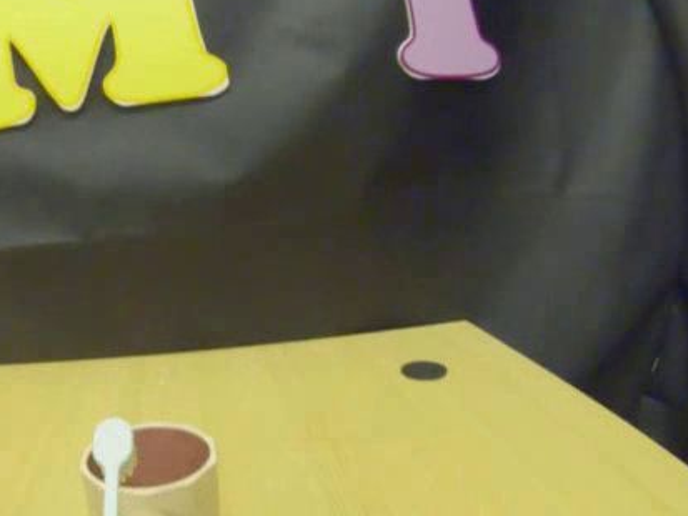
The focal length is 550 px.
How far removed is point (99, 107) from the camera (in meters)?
0.565

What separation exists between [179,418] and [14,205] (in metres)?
0.355

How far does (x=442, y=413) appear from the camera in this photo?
504 mm

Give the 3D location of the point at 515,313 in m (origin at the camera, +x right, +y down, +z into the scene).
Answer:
(0.264, 0.084, 0.769)

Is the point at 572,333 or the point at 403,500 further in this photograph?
the point at 572,333

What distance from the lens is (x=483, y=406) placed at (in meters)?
0.518

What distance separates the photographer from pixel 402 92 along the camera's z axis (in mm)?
647

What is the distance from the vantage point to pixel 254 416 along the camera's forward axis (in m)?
0.494

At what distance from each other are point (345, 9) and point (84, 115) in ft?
1.187

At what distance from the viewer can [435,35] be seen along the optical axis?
2.091 ft

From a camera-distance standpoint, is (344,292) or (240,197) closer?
(240,197)

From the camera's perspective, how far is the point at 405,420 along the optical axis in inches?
19.35

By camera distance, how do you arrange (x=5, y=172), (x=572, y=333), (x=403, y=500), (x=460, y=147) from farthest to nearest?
1. (x=572, y=333)
2. (x=460, y=147)
3. (x=5, y=172)
4. (x=403, y=500)

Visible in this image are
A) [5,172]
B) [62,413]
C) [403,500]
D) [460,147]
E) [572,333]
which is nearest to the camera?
[403,500]

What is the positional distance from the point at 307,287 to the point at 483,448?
0.335 meters

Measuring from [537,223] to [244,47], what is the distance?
0.472m

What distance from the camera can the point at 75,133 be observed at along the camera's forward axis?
56.1cm

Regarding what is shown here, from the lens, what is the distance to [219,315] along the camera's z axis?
0.657 metres

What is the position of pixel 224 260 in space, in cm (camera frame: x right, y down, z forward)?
(-14.6, 0.3, 64.0)

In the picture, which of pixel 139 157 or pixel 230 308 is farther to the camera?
pixel 230 308

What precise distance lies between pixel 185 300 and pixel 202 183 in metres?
0.166

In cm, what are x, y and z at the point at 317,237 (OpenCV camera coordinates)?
(-3.2, -2.9, 66.5)

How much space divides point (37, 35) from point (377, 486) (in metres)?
0.667
